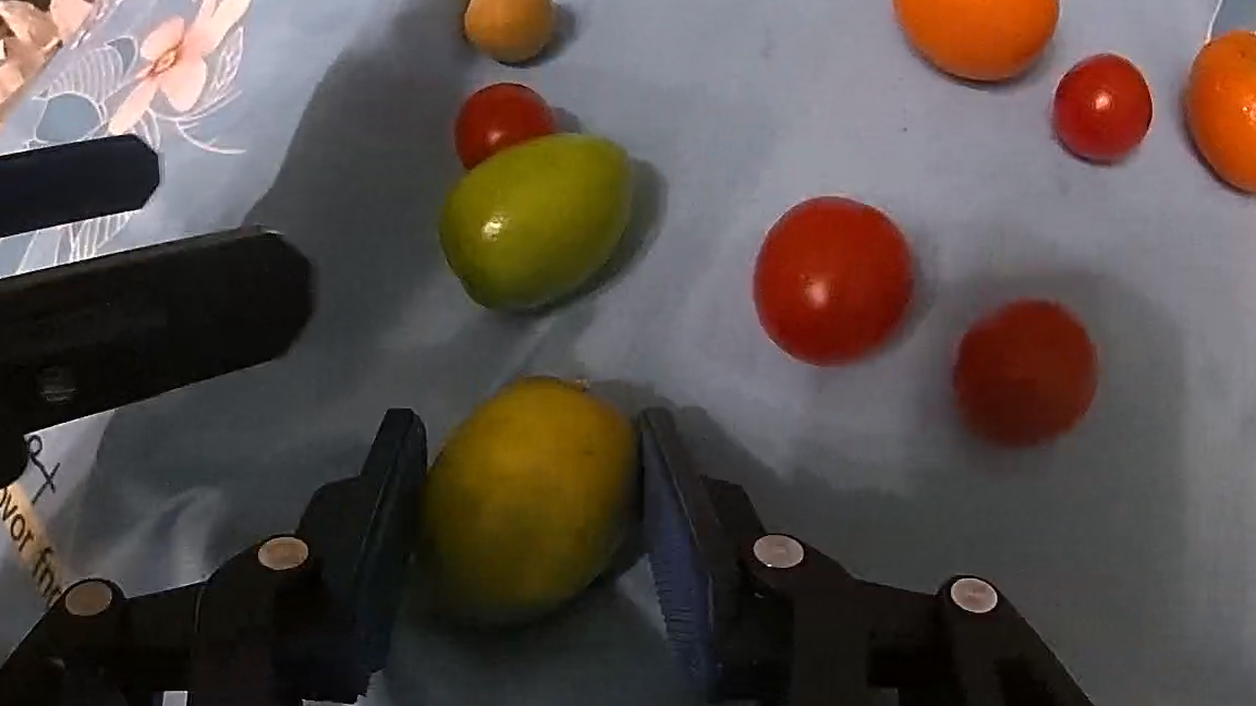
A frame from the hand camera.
The estimated depth of the green fruit at 534,221 from the camera is 13.0 centimetres.
The 3D distance between the green fruit at 534,221 and the smooth oval yellow-green fruit at 527,499 comes to 5.4 centimetres.
The green fruit at 534,221 has a width of 4.1 centimetres.
The smooth oval yellow-green fruit at 527,499 has a depth from the camera of 9.8 centimetres.
